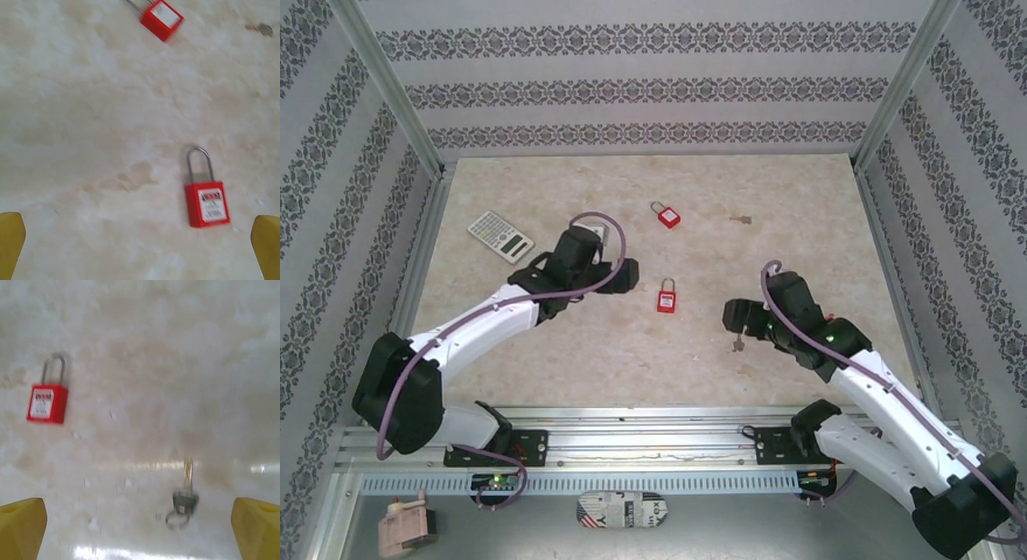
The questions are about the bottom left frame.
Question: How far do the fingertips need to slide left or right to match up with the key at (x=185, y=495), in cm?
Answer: From here, 4.5 cm right.

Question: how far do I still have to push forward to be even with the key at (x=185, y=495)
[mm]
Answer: 95 mm forward.

